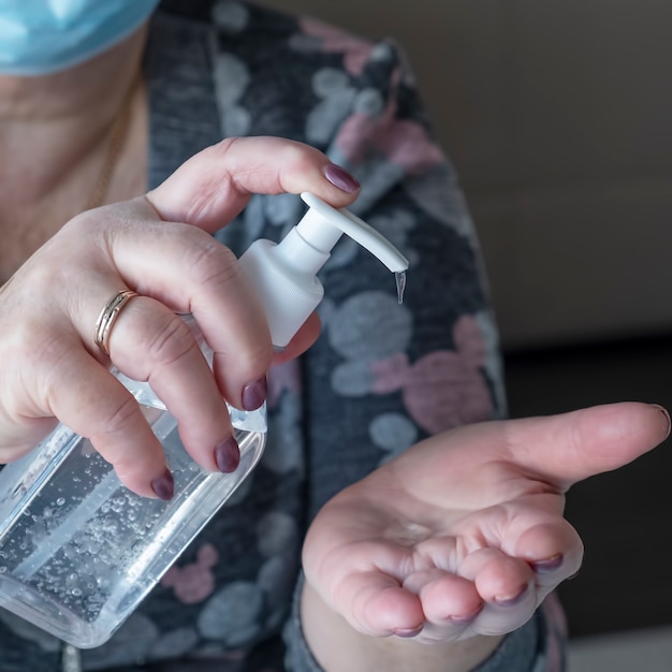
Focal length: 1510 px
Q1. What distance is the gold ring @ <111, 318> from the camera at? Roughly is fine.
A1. 484 millimetres

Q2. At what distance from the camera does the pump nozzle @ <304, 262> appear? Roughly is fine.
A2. 493 millimetres

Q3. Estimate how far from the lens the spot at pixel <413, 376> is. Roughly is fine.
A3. 730 millimetres

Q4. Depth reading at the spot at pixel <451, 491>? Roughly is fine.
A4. 552 millimetres

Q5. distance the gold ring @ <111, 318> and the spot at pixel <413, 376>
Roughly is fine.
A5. 271 millimetres

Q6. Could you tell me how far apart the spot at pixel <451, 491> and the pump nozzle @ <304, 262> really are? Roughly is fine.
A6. 113 millimetres

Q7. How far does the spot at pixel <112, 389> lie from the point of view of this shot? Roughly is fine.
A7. 487 millimetres

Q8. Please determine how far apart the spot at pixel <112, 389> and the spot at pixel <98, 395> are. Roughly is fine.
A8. 6 millimetres

